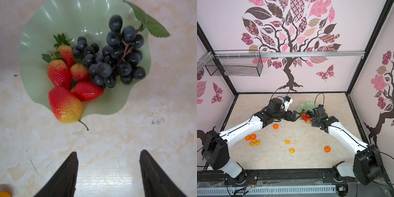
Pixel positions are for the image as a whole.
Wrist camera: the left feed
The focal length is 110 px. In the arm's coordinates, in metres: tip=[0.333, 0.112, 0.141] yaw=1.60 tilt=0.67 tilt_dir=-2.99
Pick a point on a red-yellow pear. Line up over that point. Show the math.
Red-yellow pear: pixel (65, 105)
Spot straight below the gripper: (114, 134)
Offset right in the image: about -0.065 m
Offset up in the image: about 0.047 m
Image right, in the arm's axes = (cos(yaw), sin(yaw)) = (cos(1.60), sin(1.60)) = (-0.029, 1.000)
Image up, in the arm's axes = (-sin(yaw), cos(yaw)) = (-1.000, -0.029)
Move = offset right * image right + offset up * image up = -0.065 * (-0.029, 1.000) + 0.047 * (-1.000, -0.029) = (-0.045, -0.066) m
New position = tip + move = (0.333, 0.112) + (-0.045, -0.066) = (0.288, 0.046) m
Distance to move = sqrt((-0.045)^2 + (-0.066)^2) = 0.080 m
Already lined up (within 0.02 m)? 0.080 >= 0.02, so no
